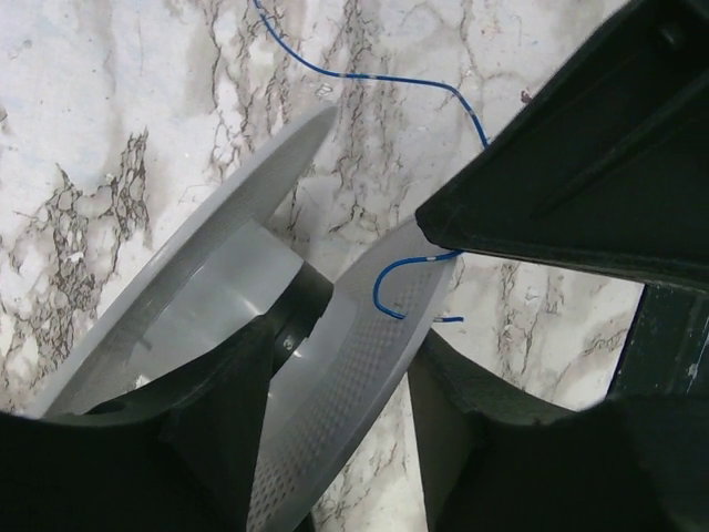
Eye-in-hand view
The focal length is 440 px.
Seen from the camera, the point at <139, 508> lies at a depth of 6.3 cm.
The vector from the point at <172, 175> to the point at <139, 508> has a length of 25.3 cm.
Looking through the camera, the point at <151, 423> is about 6.4 cm away.
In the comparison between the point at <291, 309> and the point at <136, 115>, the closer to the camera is the point at <291, 309>.
